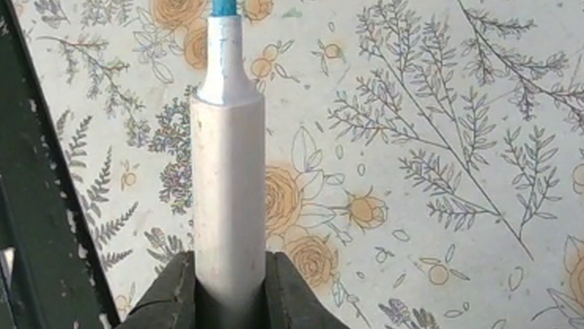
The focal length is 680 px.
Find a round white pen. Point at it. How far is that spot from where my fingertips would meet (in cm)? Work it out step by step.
Where the fingertips would meet: at (234, 268), depth ≈ 14.9 cm
Round white pen: at (224, 145), depth ≈ 11.0 cm
Forward = object depth - fingertip depth = 11.0 - 14.9 = -3.9 cm
Right of the fingertips ≈ -0.1 cm
Down from the fingertips ≈ -2.4 cm
Total distance = √(forward² + right² + down²) = √((-3.9)² + (-0.1)² + (-2.4)²) = 4.6 cm
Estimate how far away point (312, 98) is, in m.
0.367
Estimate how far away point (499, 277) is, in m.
0.304
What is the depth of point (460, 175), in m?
0.322
